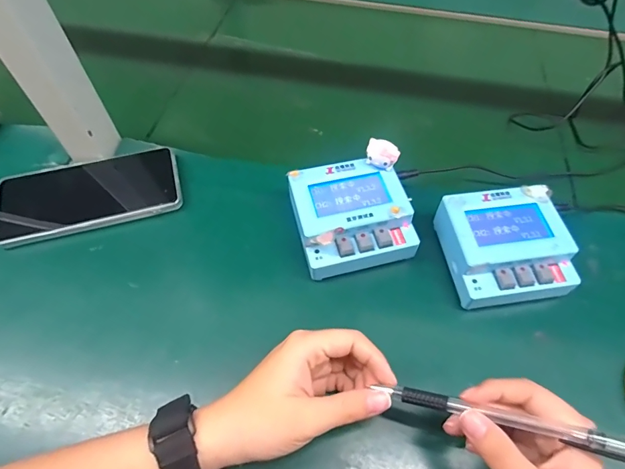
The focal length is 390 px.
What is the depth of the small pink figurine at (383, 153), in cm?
36.5
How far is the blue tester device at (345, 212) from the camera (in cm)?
36.8
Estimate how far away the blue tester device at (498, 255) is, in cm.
35.6
